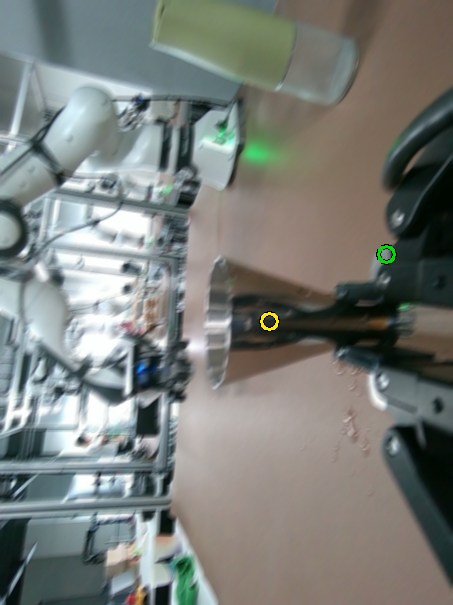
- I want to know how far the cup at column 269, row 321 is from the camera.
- 124 millimetres
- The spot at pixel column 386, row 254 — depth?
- 133 millimetres
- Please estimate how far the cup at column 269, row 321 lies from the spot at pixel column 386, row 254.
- 51 millimetres
